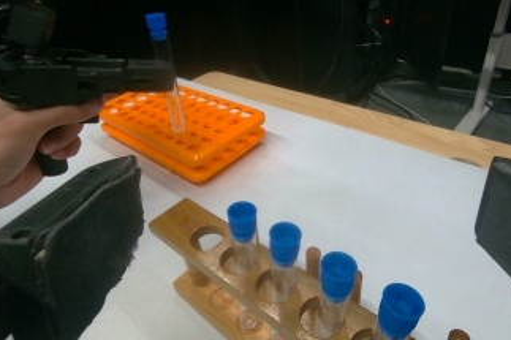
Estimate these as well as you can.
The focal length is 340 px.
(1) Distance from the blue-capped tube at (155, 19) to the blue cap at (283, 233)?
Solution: About 22 cm
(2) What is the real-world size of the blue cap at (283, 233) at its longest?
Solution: About 2 cm
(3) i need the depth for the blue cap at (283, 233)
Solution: About 17 cm
